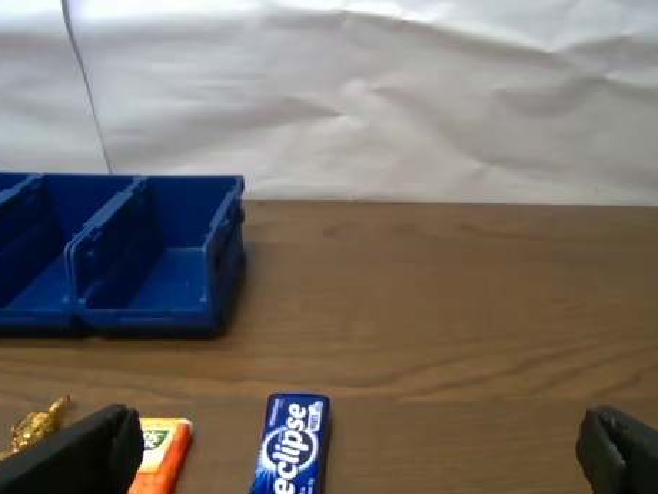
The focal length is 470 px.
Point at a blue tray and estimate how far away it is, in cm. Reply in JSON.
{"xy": [158, 255], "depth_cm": 47.1}
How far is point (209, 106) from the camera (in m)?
0.550
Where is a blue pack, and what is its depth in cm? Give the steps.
Pixel: (288, 484)
Opposite edges: (258, 452), (325, 459)
Span in pixels = √((325 − 258)² + (459 − 452)²) = 67 px
Physical span ≈ 3.7 cm
Depth = focal length × physical span / span in pixels = 470 × 3.7 / 67 = 26.0 cm
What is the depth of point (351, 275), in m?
0.467
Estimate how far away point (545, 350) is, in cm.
37.8
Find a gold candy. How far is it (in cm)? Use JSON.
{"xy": [36, 427], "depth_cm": 28.3}
